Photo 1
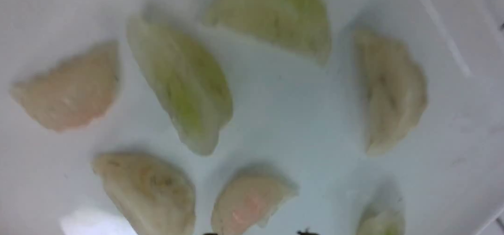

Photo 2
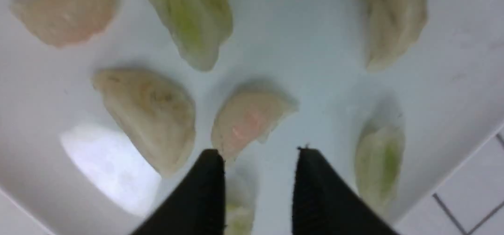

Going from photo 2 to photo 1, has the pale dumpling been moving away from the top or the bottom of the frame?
the top

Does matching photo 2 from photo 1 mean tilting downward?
yes

